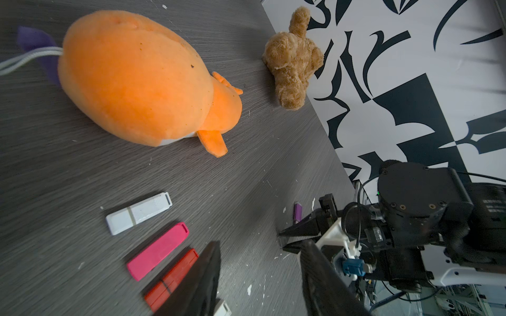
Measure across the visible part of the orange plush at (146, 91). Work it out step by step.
True size: about 9.7 cm
Opposite edges: (129, 140), (169, 29)
Apparent size = sqrt((169 - 129)^2 + (140 - 29)^2) = 118 px
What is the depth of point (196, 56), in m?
0.175
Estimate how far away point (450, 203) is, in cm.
16.5
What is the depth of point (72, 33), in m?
0.129
